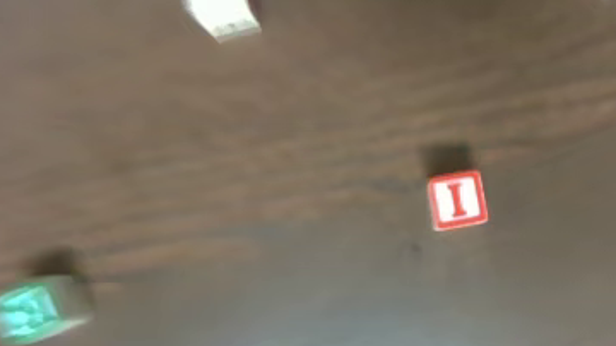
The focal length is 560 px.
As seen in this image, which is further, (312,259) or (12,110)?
(12,110)

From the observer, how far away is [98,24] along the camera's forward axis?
0.386 metres

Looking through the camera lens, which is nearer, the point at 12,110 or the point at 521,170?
the point at 521,170

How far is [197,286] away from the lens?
358 mm

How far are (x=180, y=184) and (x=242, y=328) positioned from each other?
0.320 feet

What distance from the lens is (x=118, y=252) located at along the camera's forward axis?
1.208 ft

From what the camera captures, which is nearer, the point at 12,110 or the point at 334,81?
the point at 334,81

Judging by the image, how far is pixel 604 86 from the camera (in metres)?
0.329

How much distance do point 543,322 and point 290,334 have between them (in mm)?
157

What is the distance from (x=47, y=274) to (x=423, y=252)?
0.235 m

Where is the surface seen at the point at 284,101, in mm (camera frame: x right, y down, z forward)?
(-13, -44, 361)

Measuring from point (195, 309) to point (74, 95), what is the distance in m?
0.156

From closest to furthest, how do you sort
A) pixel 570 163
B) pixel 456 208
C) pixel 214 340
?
pixel 456 208 → pixel 570 163 → pixel 214 340

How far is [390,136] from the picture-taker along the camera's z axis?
0.348 m

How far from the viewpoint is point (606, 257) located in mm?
319

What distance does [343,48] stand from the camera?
1.176 feet

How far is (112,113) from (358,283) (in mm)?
189

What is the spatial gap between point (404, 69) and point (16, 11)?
0.823ft

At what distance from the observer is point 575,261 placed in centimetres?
32.2

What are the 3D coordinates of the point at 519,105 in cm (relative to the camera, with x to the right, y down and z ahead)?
(13.3, -4.3, 33.7)

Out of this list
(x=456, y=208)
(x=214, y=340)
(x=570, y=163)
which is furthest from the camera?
(x=214, y=340)

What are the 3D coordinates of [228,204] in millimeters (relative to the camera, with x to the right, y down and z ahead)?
(-48, 20, 360)

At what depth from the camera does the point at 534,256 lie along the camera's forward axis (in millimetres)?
326
